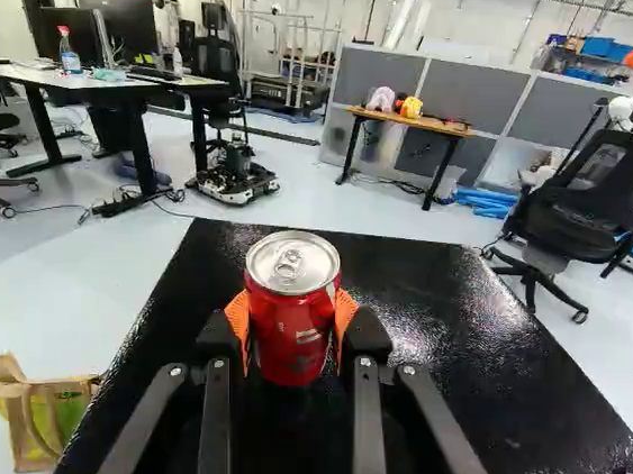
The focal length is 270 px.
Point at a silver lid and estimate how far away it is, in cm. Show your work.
Location: (292, 263)
Edge pixels: (246, 262), (340, 262)
Apparent span = 340 - 246 = 94 px
Real span ≈ 5.9 cm
Depth = focal length * real span / apparent span = 270 * 5.9 / 94 = 16.9 cm
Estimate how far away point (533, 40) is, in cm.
534.4
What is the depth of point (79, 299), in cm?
123.9
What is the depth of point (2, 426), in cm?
80.0
